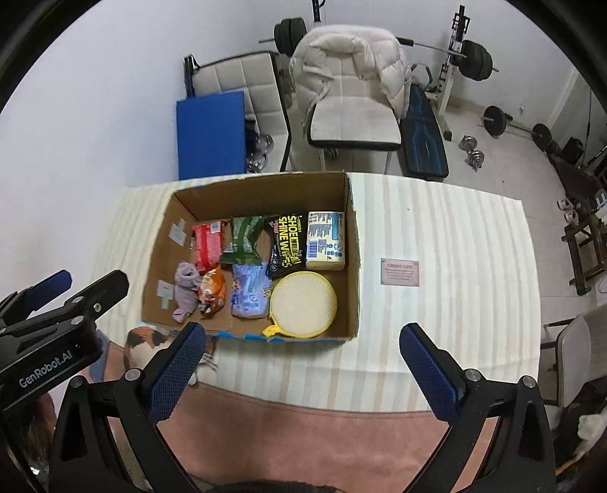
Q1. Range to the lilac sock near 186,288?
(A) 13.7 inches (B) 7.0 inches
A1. (A)

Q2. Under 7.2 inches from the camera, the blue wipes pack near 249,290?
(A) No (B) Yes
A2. (A)

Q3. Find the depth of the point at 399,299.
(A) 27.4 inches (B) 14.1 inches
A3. (B)

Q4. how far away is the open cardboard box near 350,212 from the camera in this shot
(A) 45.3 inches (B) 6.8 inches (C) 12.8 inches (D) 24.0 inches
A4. (C)

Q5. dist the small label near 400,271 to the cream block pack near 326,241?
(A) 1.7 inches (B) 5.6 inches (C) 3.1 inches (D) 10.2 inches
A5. (B)

